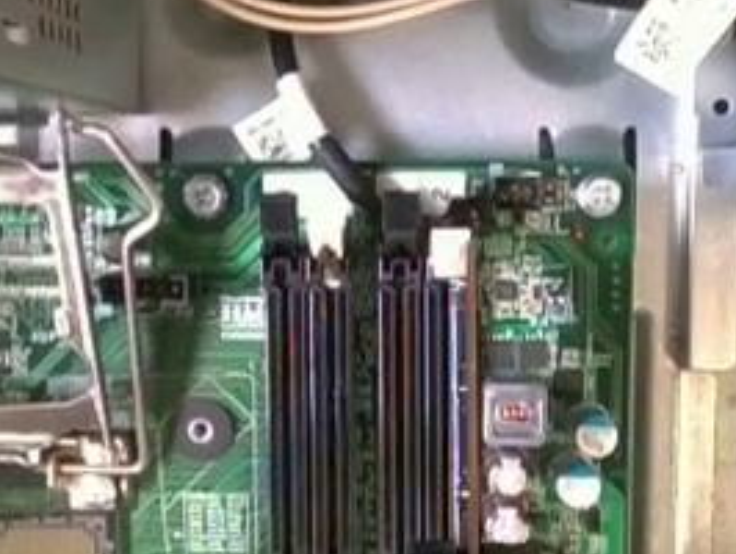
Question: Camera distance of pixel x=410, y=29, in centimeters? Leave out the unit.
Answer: 20.6

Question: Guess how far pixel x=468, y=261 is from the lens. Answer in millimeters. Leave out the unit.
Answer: 193

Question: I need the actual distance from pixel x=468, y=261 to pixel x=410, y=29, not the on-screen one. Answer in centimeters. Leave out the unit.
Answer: 4.7

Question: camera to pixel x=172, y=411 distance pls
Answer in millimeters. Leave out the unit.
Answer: 205

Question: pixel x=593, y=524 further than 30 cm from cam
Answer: nope

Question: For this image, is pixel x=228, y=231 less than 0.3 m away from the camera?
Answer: yep

